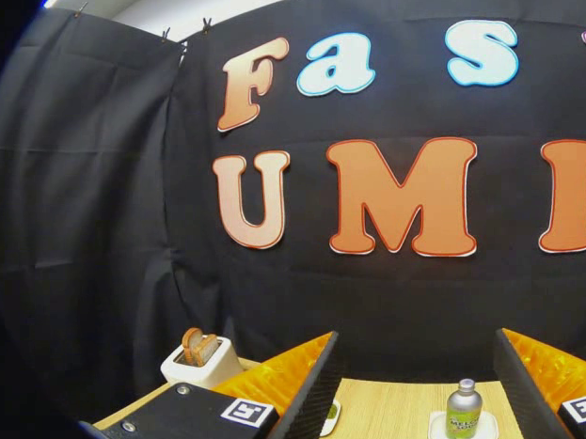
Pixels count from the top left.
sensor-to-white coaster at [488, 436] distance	36.4 centimetres.
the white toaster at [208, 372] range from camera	56.2 centimetres.
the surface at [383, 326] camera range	76.0 centimetres.
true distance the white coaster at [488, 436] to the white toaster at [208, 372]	57.6 centimetres.
